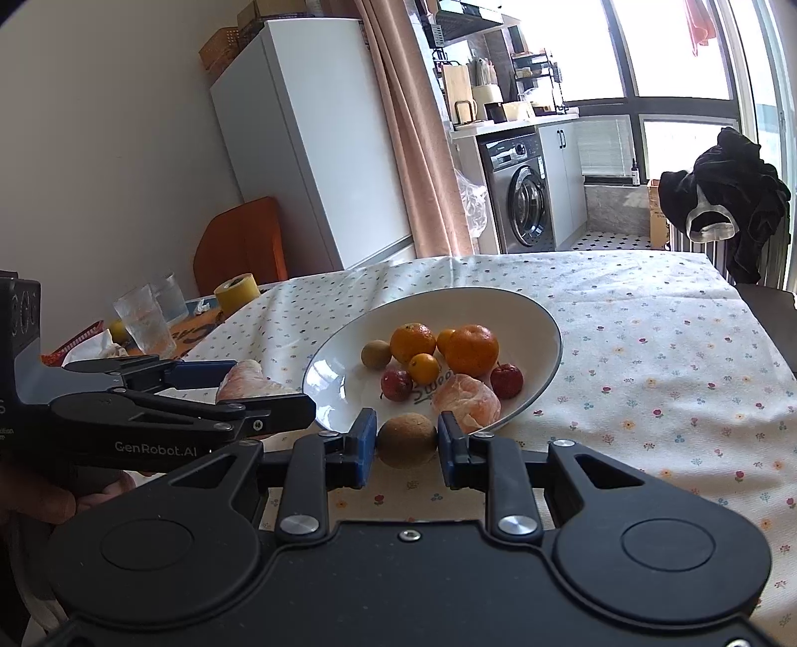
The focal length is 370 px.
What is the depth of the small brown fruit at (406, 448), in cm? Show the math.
True span ~ 1.9 cm
Edge pixels: (405, 414), (407, 468)
Apparent span = sqrt((407 - 405)**2 + (468 - 414)**2) = 54 px
Depth = focal length * true span / apparent span = 370 * 1.9 / 54 = 13.0 cm
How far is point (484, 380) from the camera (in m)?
0.289
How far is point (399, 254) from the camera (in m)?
1.300
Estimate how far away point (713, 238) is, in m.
0.798
